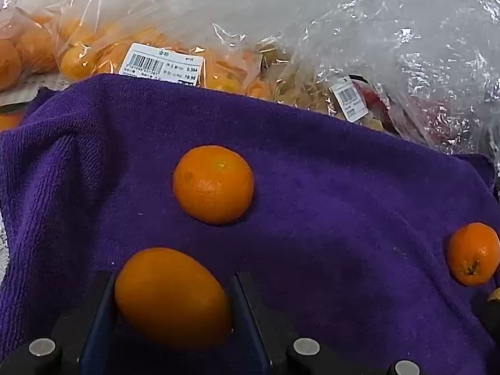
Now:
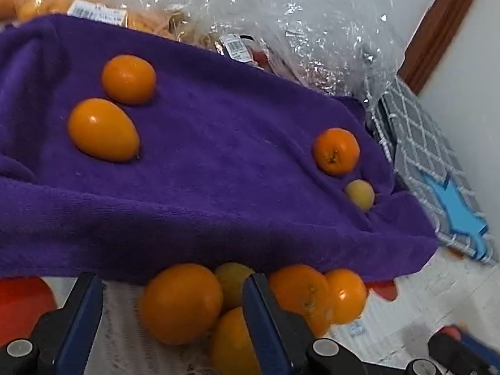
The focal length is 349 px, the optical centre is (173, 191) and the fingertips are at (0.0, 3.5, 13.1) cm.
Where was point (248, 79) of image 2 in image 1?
[368, 149]
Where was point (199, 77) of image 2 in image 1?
[306, 152]
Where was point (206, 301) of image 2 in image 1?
out of view
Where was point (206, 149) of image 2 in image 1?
[321, 289]
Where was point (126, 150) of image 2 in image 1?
[208, 327]
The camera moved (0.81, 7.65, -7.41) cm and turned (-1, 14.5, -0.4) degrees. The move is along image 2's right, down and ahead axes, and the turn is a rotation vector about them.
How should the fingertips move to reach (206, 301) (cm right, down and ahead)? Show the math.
Match in image 1: out of view, so can't triangulate
Depth by eye: about 13.2 cm
Right of the camera = (x - centre x) * depth / focal length = (206 - 173) * 13.2 / 349 = 1.2 cm
Down from the camera = (y - centre y) * depth / focal length = (301 - 191) * 13.2 / 349 = 4.2 cm
Offset = (right, down, depth) - fingertips = (1.2, 4.2, 13.2) - (0.0, 3.5, 13.1) = (1.2, 0.7, 0.1) cm
Between the fingers? yes
